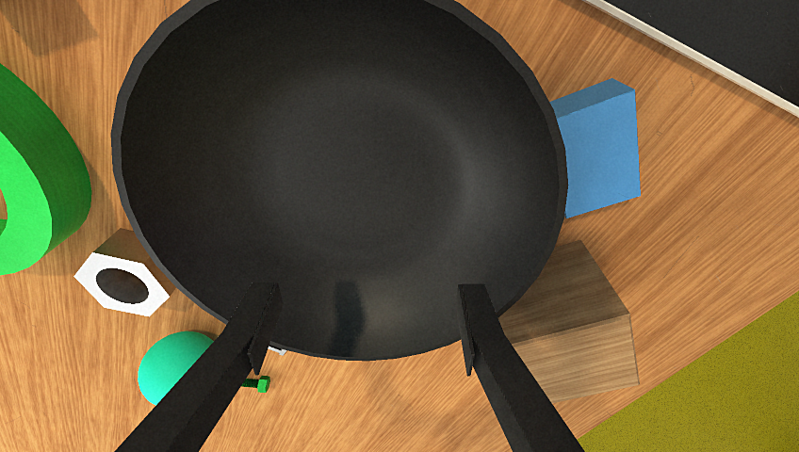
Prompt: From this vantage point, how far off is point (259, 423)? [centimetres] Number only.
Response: 29.4

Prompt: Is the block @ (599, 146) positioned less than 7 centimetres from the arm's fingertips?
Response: no

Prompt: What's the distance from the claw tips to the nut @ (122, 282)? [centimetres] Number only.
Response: 15.3

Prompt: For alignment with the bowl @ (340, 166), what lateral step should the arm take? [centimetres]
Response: 1.5 left

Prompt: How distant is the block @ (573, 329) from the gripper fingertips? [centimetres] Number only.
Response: 8.7

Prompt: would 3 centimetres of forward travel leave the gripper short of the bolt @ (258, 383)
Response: yes

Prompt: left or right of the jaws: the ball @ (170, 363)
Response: left

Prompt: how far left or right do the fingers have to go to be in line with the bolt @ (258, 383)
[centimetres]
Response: 8.6 left

